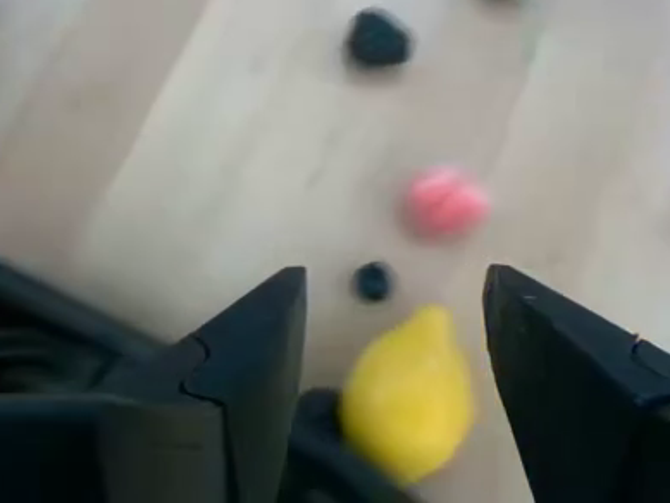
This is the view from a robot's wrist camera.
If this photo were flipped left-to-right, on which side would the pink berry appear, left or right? left
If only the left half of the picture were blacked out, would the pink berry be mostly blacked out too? no
